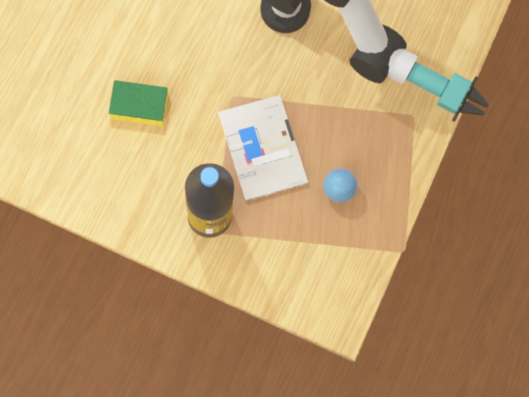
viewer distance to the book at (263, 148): 2.29 m
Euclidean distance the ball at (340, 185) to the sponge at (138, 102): 0.43 m
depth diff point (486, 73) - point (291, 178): 0.77 m
